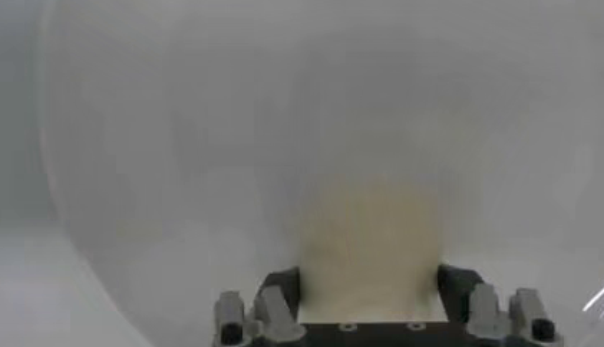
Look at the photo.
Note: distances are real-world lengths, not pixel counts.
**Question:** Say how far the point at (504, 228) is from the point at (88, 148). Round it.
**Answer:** 21 cm

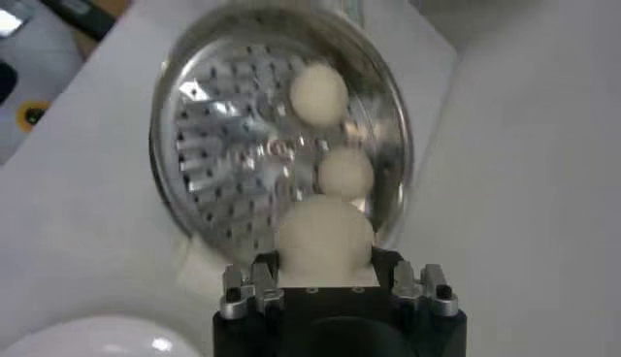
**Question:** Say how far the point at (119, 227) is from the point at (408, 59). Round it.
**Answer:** 65 cm

